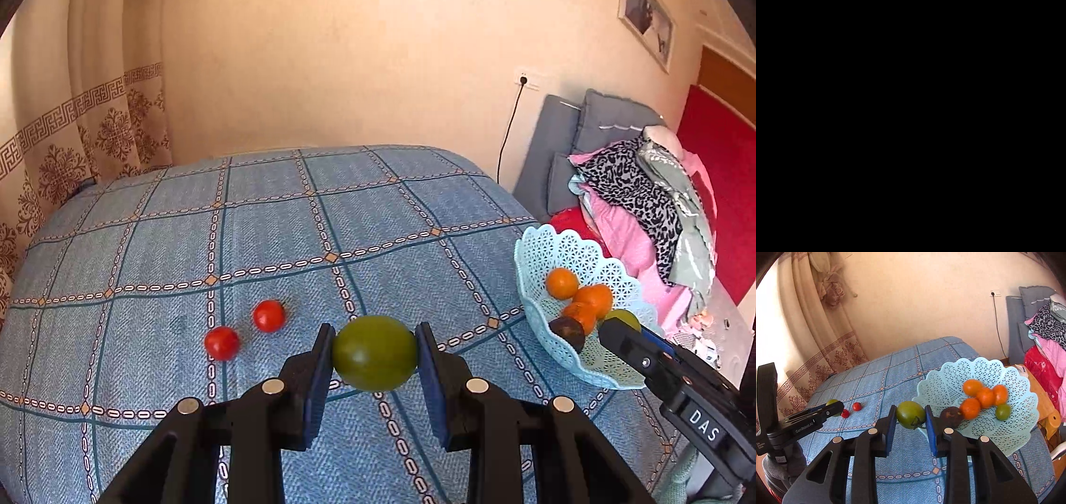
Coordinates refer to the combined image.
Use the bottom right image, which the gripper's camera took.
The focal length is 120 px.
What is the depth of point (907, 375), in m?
0.360
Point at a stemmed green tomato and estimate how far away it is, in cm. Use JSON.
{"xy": [911, 414], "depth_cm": 10.5}
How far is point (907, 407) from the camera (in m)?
0.109
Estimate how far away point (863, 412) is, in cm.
30.2
